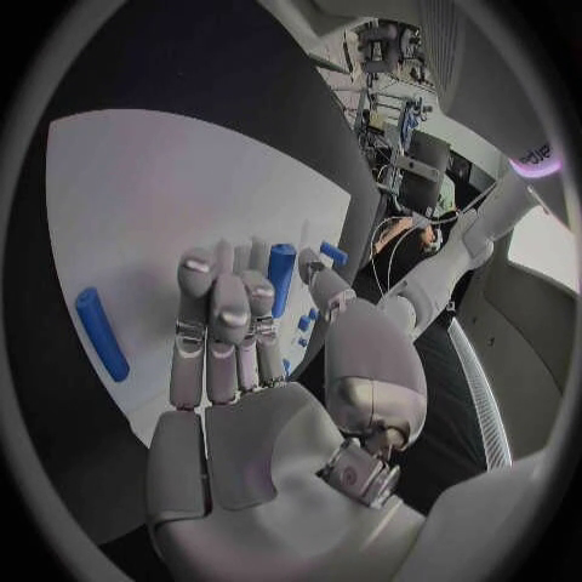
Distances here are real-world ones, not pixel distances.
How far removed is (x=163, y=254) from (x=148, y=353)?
6.6 centimetres

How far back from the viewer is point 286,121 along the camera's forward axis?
0.397ft

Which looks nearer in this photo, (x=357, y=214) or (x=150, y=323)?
(x=150, y=323)

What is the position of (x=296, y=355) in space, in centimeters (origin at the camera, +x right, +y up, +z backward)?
(2.0, -13.3, -39.9)

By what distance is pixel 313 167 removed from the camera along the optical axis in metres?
0.178

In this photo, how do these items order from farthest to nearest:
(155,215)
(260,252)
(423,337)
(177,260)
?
(423,337), (260,252), (177,260), (155,215)

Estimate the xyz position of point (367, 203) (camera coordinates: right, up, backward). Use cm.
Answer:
(24.4, 21.3, -44.0)

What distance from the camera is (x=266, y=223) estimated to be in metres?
0.152

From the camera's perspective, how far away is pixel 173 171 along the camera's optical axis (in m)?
0.074

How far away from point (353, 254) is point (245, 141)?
460 mm

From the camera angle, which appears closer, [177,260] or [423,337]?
[177,260]

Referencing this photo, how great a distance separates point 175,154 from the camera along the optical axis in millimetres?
70

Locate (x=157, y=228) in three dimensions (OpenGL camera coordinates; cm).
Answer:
(-8.2, 3.1, -7.9)

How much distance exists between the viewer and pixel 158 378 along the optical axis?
0.109 m

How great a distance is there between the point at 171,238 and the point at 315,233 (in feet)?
0.632

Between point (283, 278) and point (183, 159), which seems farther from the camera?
point (283, 278)

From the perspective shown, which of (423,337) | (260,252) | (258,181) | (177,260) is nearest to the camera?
(177,260)

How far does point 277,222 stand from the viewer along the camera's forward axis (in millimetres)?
163

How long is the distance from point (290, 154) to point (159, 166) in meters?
0.120

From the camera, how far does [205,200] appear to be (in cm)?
9.9

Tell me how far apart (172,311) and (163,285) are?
0.78 inches

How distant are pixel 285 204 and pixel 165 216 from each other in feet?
0.381

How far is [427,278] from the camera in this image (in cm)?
31.8
